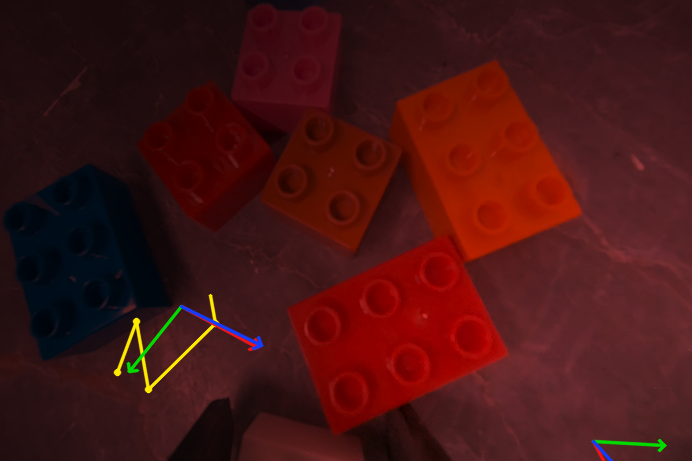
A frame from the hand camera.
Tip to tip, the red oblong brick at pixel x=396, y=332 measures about 1.8 inches.
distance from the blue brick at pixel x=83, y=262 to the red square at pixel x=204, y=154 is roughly 1.8 inches
